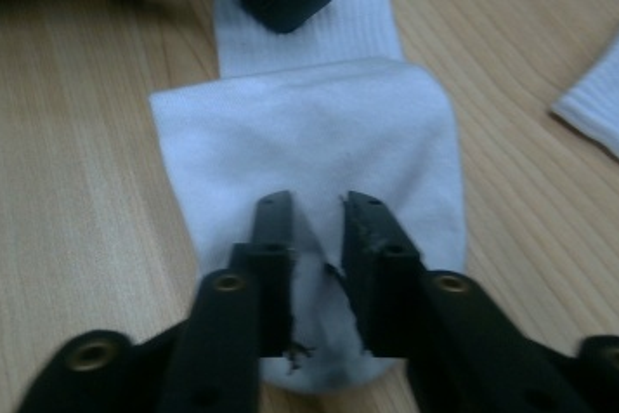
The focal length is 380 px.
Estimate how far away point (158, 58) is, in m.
0.15
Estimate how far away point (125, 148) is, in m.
0.14
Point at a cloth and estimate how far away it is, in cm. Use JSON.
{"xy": [330, 129], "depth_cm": 9.3}
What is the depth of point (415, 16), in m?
0.16
